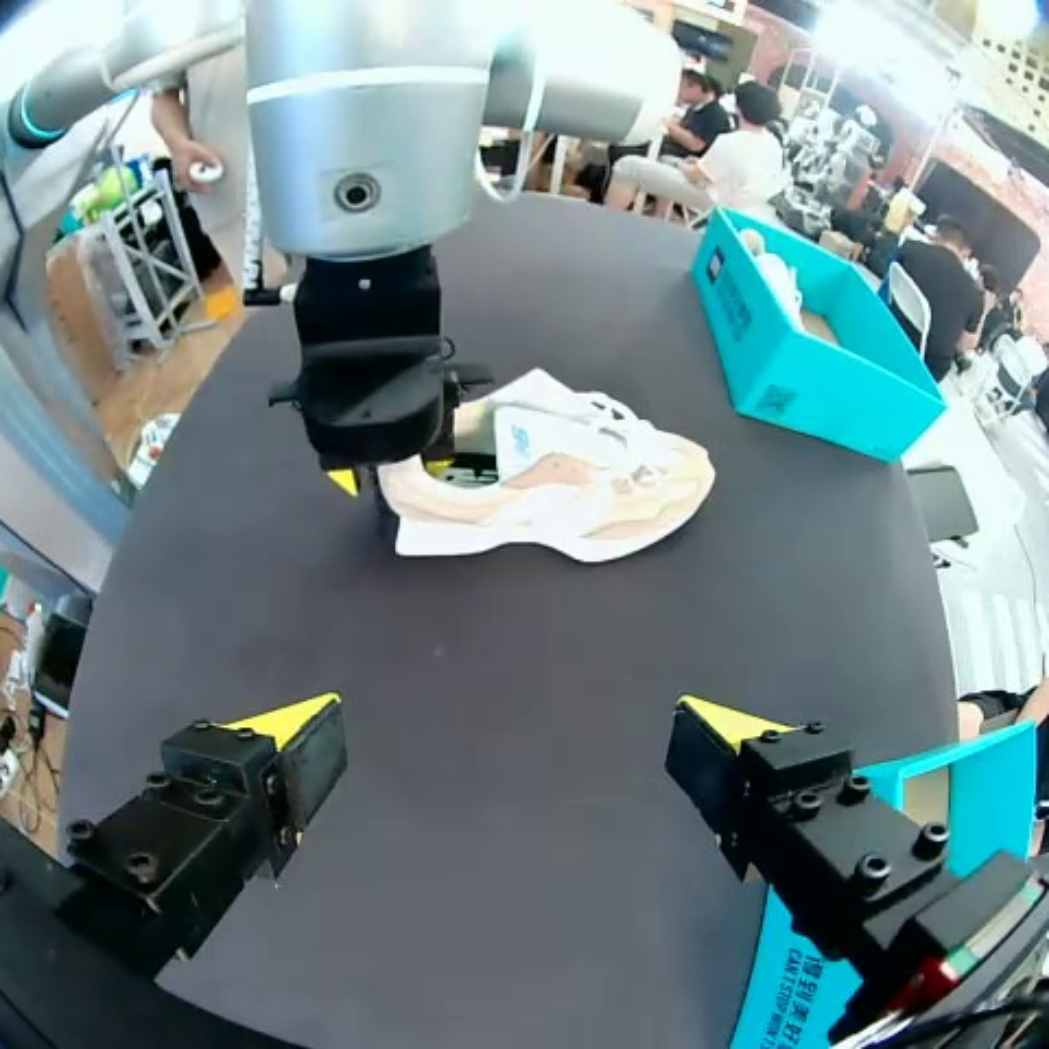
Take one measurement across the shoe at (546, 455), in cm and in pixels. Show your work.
True size ≈ 13.2 cm
Endpoints: (543, 545), (549, 377)
Apparent size = √((549 − 543)² + (545 − 377)²) = 168 px
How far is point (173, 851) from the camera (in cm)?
4.0
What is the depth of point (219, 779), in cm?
6.1
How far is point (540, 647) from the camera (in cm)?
34.8
